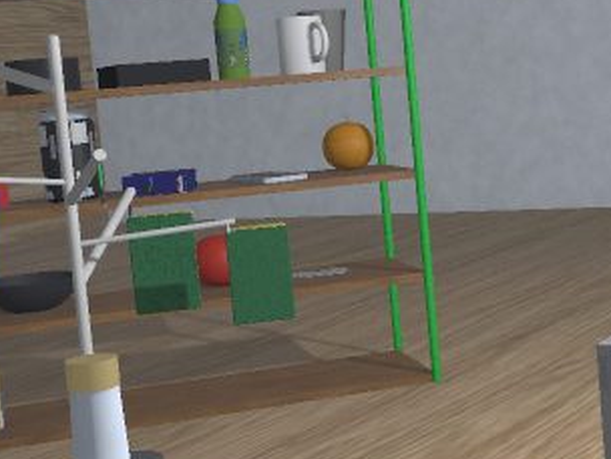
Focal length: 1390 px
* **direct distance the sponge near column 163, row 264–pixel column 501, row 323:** 1.04 m
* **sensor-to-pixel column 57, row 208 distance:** 1.93 m
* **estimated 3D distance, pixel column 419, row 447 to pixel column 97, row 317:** 0.51 m
